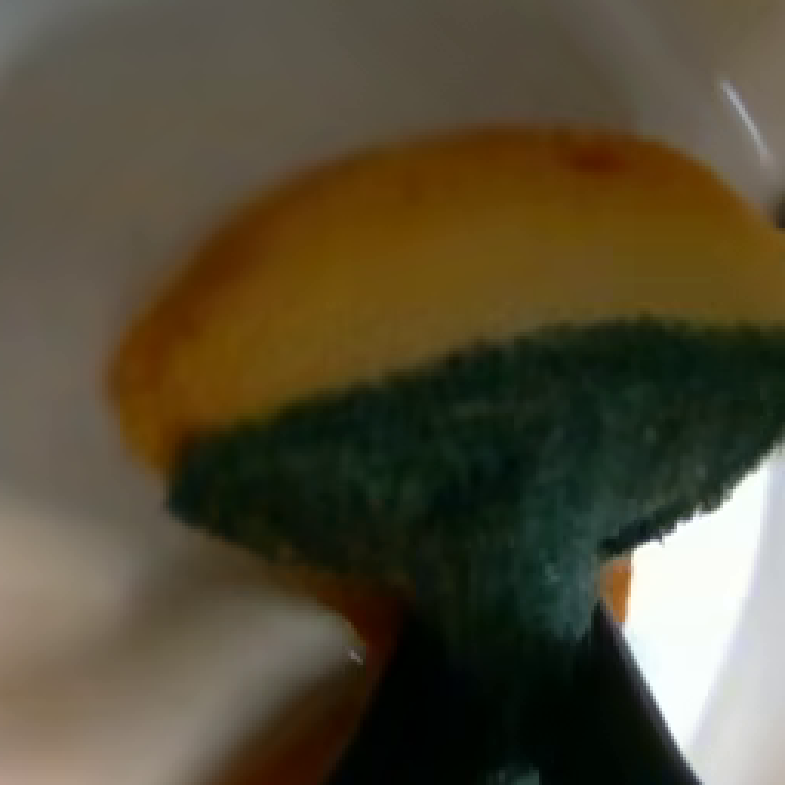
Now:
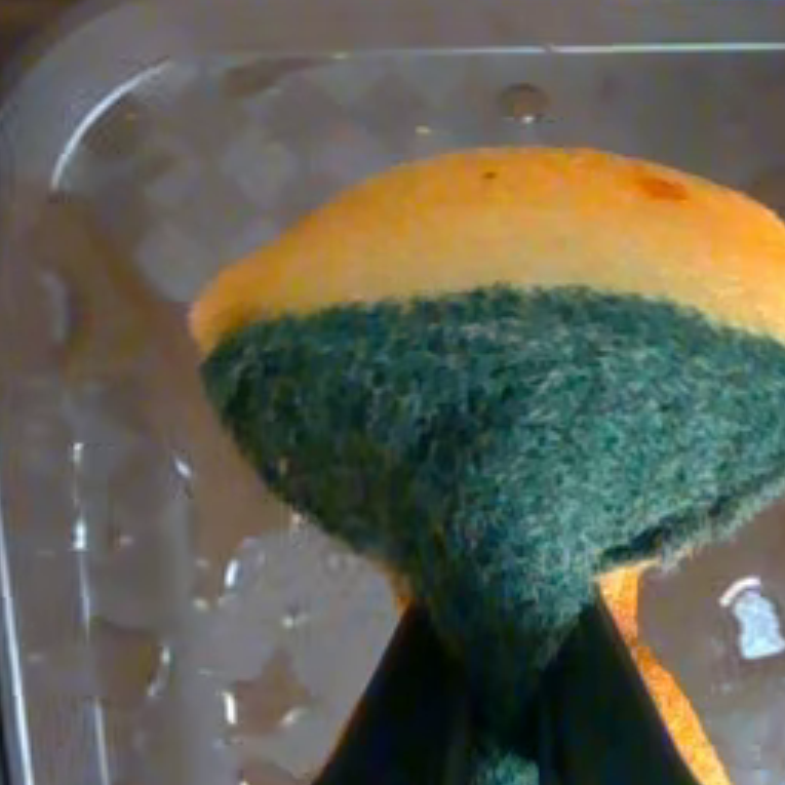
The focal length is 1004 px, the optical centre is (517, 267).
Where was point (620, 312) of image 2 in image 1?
moved
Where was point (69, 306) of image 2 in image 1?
out of view
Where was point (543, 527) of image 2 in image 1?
moved
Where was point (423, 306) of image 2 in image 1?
moved
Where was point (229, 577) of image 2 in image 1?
out of view
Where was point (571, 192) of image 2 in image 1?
moved
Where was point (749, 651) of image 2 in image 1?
hidden
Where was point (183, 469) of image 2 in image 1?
out of view
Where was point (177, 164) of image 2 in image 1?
out of view
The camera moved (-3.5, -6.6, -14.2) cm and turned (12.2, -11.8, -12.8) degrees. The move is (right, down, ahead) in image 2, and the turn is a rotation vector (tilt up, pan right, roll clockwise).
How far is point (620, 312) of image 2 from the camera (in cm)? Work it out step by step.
Same point in image 1: it moved, so can't triangulate
Depth: about 7.7 cm
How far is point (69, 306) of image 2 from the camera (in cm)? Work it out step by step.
Same point in image 1: out of view, so can't triangulate
Depth: about 19.3 cm
